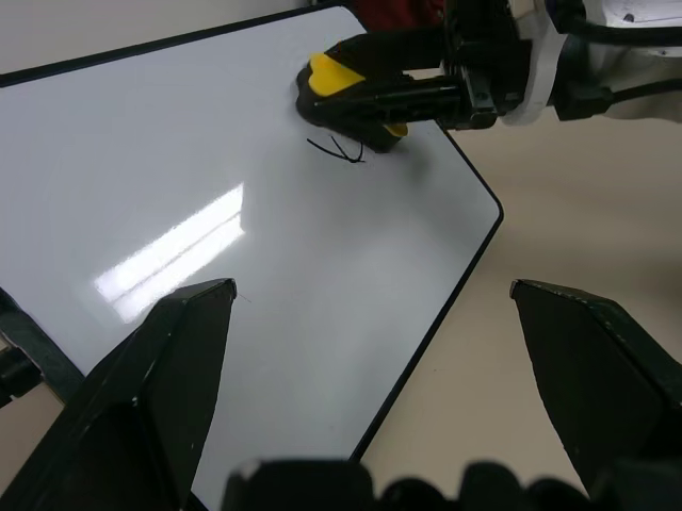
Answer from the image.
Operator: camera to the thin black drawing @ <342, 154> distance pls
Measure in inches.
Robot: 9.9
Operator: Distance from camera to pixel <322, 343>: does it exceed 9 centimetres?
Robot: yes
